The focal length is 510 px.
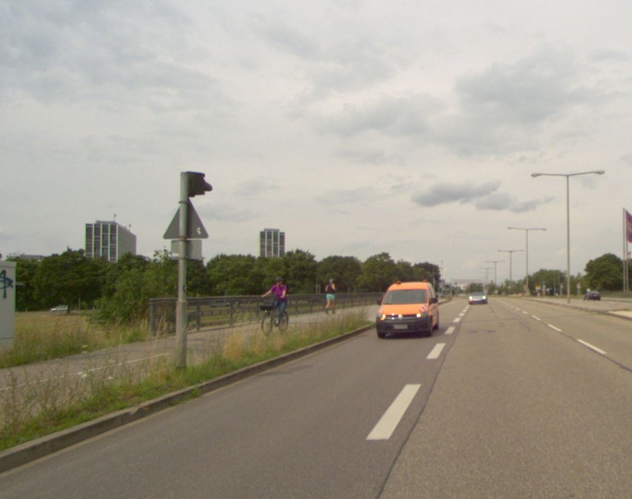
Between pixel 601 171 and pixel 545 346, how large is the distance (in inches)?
1149

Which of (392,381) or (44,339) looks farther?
(44,339)

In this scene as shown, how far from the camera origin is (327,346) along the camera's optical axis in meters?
14.7

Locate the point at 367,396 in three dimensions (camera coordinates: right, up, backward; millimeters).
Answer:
(882, -2338, -7952)

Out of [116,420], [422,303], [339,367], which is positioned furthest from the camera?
[422,303]

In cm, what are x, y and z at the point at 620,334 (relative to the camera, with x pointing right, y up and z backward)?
(949, -262, -1379)

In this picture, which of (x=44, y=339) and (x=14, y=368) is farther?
(x=44, y=339)

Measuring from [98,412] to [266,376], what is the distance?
3944 millimetres

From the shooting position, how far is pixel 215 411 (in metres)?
7.82

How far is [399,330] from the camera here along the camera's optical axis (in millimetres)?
15474

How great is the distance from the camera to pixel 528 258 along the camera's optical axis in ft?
225

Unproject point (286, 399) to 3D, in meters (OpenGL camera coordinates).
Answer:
(-0.36, -2.38, -8.27)

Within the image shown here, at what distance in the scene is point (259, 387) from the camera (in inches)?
373

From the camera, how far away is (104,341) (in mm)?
14530

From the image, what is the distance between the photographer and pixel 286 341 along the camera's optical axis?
13.1 metres

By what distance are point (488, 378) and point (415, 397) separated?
1758 millimetres

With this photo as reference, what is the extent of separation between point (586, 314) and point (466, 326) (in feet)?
30.2

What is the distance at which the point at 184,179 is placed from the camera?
9601 mm

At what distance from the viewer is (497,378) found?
8.33 metres

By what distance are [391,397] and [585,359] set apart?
4976 millimetres

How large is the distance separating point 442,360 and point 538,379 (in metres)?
3.30

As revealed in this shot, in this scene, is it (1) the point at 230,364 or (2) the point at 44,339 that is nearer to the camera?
(1) the point at 230,364

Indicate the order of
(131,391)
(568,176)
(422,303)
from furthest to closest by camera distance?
(568,176) > (422,303) > (131,391)
